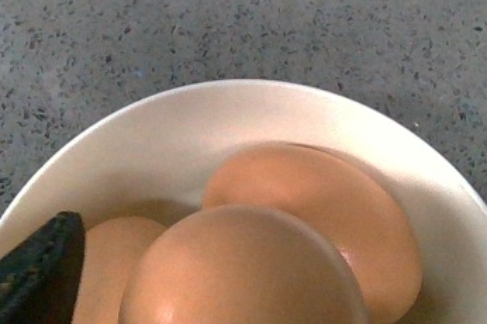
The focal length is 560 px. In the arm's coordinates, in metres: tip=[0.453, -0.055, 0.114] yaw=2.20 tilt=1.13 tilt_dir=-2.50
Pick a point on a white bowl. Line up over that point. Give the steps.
White bowl: pixel (452, 223)
Spot straight below the gripper: (285, 228)
Offset right in the picture: about 0.039 m
Offset up in the picture: about 0.011 m
Picture right, in the arm's axes = (cos(yaw), sin(yaw)) = (cos(2.20), sin(2.20)) = (-0.589, 0.808)
Picture up, in the arm's axes = (-sin(yaw), cos(yaw)) = (-0.808, -0.589)
Move = offset right * picture right + offset up * picture up = 0.039 * (-0.589, 0.808) + 0.011 * (-0.808, -0.589) = (-0.032, 0.025) m
Target = tip + move = (0.453, -0.055) + (-0.032, 0.025) = (0.421, -0.030) m
Length of the move = sqrt((-0.032)^2 + 0.025^2) = 0.041 m
Lined up already (within 0.02 m)? 0.041 >= 0.02, so no
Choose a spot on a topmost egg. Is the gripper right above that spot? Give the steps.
Topmost egg: pixel (245, 321)
Spot straight below the gripper: (285, 228)
Offset right in the picture: about -0.006 m
Offset up in the picture: about -0.019 m
Picture right, in the arm's axes = (cos(yaw), sin(yaw)) = (cos(2.20), sin(2.20)) = (-0.589, 0.808)
Picture up, in the arm's axes = (-sin(yaw), cos(yaw)) = (-0.808, -0.589)
Move = offset right * picture right + offset up * picture up = -0.006 * (-0.589, 0.808) + (-0.019) * (-0.808, -0.589) = (0.019, 0.006) m
Target = tip + move = (0.453, -0.055) + (0.019, 0.006) = (0.472, -0.049) m
Length of the move = sqrt(0.019^2 + 0.006^2) = 0.01992 m
Lined up (within 0.02 m)? 0.01992 < 0.02, so yes
